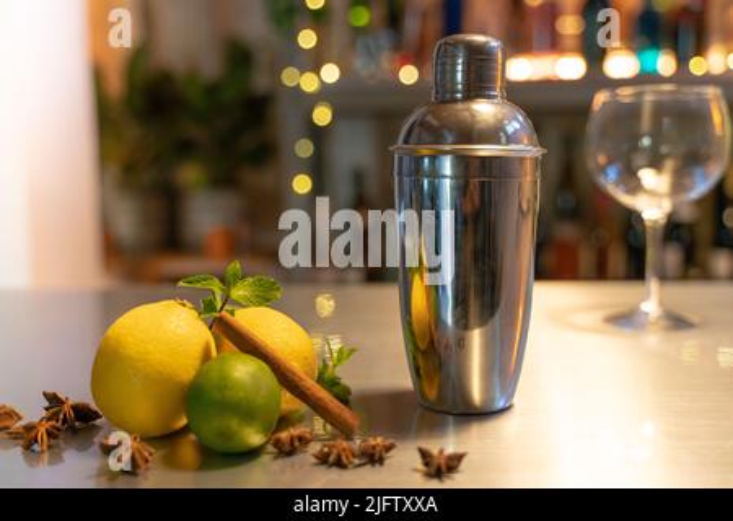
depth to the yellow lemon at pixel [150, 367] (m): 0.722
camera-to-cinnamon stick distance (m): 0.750
distance from camera to the mint sprig at pixel [232, 290] (m): 0.783
measured distance the yellow lemon at pixel [150, 367] to the shaker lid at pixel [469, 106] (m): 0.230
